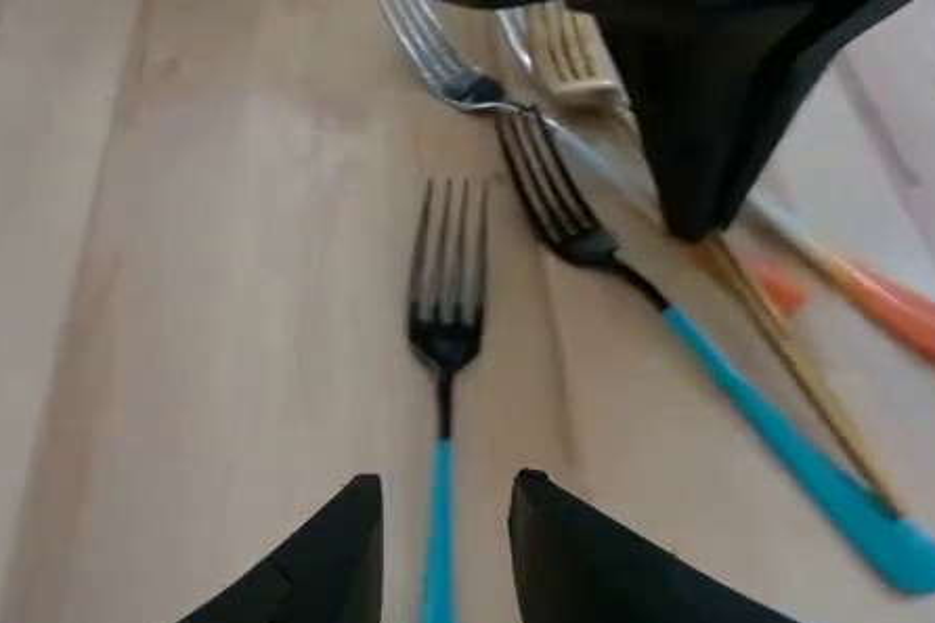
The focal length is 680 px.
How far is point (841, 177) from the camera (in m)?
0.242
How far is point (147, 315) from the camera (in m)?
0.190
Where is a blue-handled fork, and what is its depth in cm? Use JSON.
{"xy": [904, 554], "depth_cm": 17.0}
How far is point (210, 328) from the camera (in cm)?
19.0
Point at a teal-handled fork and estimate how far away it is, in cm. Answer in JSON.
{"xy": [447, 282], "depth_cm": 20.3}
